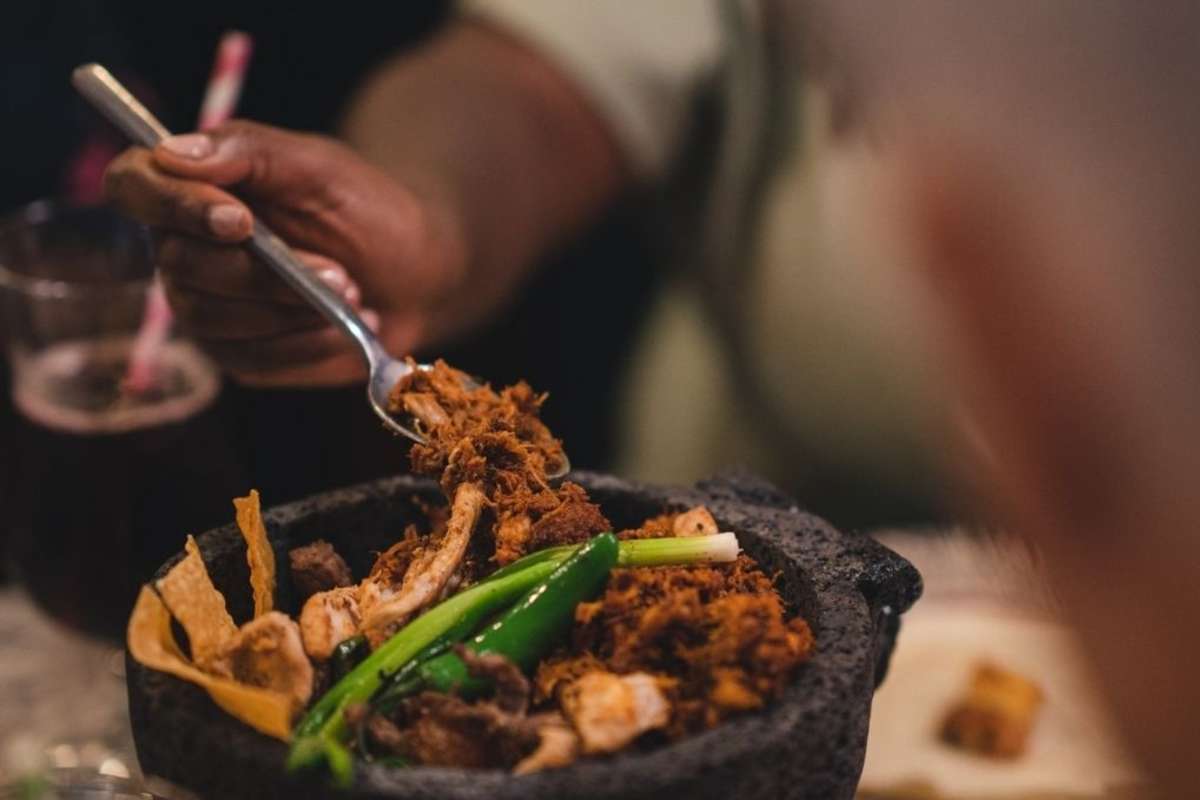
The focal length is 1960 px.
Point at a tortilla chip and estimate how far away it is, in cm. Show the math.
Pixel: (218, 689)
Opposite edges: (130, 618), (290, 734)
Span in the image = sqrt((290 - 130)^2 + (734 - 618)^2) = 198 px
Physical span ≈ 4.2 cm
Depth = focal length * physical span / span in the image = 1960 * 4.2 / 198 = 41.6 cm
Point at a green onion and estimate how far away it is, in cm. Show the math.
Pixel: (456, 627)
Opposite edges: (294, 732), (730, 534)
Span in the image = sqrt((730 - 294)^2 + (732 - 534)^2) = 479 px
Physical span ≈ 10.5 cm
Depth = focal length * physical span / span in the image = 1960 * 10.5 / 479 = 43.0 cm
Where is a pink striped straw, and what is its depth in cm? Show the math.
Pixel: (208, 120)
Opposite edges: (136, 390), (240, 34)
Span in the image = sqrt((240 - 136)^2 + (390 - 34)^2) = 371 px
Physical span ≈ 13.7 cm
Depth = focal length * physical span / span in the image = 1960 * 13.7 / 371 = 72.4 cm
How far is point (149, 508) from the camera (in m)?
0.712
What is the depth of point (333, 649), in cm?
43.1
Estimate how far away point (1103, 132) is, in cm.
49.3
